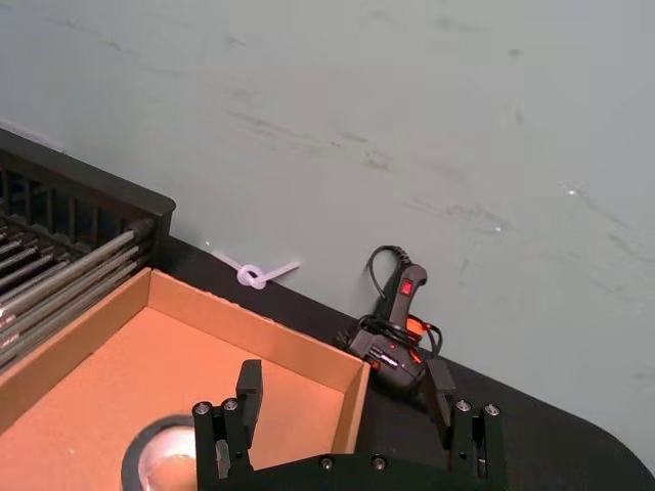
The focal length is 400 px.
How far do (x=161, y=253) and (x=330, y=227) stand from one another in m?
0.154

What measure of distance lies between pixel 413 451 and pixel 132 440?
0.200 m

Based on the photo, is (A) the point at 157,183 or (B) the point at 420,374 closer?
(B) the point at 420,374

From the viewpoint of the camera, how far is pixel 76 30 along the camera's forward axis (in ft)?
1.271

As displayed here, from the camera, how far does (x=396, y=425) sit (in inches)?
12.81

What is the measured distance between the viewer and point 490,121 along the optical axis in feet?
1.031

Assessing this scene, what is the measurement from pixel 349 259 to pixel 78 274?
0.756 ft

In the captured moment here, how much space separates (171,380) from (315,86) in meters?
0.262

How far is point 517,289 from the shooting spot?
365mm

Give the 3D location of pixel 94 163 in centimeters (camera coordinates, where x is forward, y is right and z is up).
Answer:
(44.4, -26.2, 9.8)

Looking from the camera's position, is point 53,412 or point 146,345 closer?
point 53,412

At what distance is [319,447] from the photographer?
11.29 inches

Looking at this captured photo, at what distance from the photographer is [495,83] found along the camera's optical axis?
30.3 centimetres

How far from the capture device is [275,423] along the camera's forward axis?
0.292 m

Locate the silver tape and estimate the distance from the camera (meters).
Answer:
[144,463], 0.231 meters

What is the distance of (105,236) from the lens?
0.360m

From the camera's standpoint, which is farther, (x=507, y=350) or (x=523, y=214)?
(x=507, y=350)

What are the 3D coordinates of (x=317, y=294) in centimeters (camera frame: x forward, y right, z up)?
(42.9, -1.3, -4.5)
